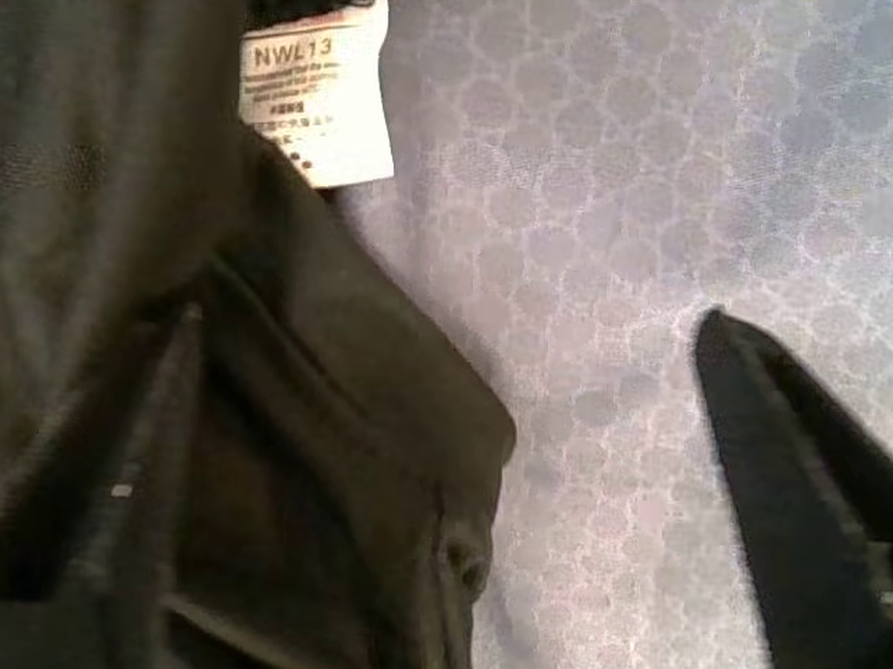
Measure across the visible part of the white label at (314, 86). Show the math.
Actual span: about 2.5 cm
Edges: (312, 16), (318, 187)
Span in the image = sqrt((318 - 312)^2 + (187 - 16)^2) = 171 px
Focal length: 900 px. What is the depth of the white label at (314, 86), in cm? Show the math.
Distance from the camera = focal length * actual span / span in the image = 900 * 2.5 / 171 = 13.2 cm
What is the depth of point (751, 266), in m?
0.144
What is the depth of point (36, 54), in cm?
12.3
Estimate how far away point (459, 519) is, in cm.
14.3
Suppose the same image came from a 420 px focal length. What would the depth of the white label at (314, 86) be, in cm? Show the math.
Distance from the camera = focal length * actual span / span in the image = 420 * 2.5 / 171 = 6.1 cm
